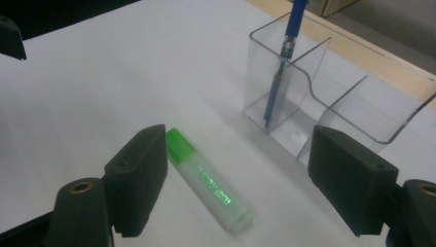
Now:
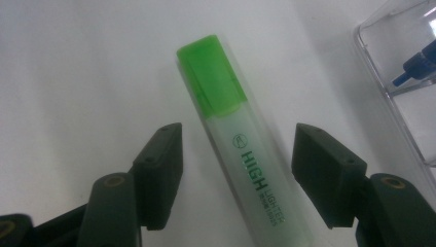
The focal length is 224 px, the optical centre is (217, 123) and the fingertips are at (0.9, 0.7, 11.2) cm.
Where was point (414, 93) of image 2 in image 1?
[278, 129]
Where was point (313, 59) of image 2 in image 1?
[226, 127]
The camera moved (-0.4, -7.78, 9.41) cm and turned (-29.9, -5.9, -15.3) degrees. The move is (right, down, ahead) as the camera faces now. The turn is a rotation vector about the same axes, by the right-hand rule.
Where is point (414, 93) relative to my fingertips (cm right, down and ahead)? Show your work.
Same point in image 1: (278, 129)
Lens distortion: small
Corrected for the turn = (278, 129) rotated by (29.9, 5.9, 15.3) degrees = (325, 25)
Disparity in x = 325 - 414 = -89 px
Pixels from centre = 325 - 217 = 108 px
Depth = (focal length * move right - pixels from centre * move ahead) / disparity = (224 * (-0.4) - 108 * 9.41) / (-89) = (-89.6 - 1016.28) / (-89) = -1105.88 / (-89) = 12.4 cm
Right of the camera = (x - centre x) * depth / focal length = (414 - 217) * 12.4 / 224 = 10.9 cm
Down from the camera = (y - centre y) * depth / focal length = (93 - 123) * 12.4 / 224 = -1.7 cm
From the fingertips = (right, down, depth) - fingertips = (10.9, -1.7, 12.4) - (0.9, 0.7, 11.2) = (10.0, -2.4, 1.2) cm
Between the fingers? no
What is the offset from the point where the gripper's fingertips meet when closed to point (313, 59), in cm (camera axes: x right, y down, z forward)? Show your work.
Same point in image 1: (226, 127)
Lens distortion: small
Corrected for the turn = (226, 127) rotated by (29.9, 5.9, 15.3) degrees = (268, 7)
Disparity in y = 7 - 59 = -52 px
Pixels from centre = 7 - 123 = -116 px
Depth = (focal length * move down - pixels from centre * move ahead) / disparity = (224 * (-7.78) - (-116) * 9.41) / (-52) = (-1742.72 - (-1091.56)) / (-52) = -651.16 / (-52) = 12.5 cm
Right of the camera = (x - centre x) * depth / focal length = (313 - 217) * 12.5 / 224 = 5.4 cm
Down from the camera = (y - centre y) * depth / focal length = (59 - 123) * 12.5 / 224 = -3.6 cm
From the fingertips = (right, down, depth) - fingertips = (5.4, -3.6, 12.5) - (0.9, 0.7, 11.2) = (4.5, -4.3, 1.3) cm
Between the fingers? no
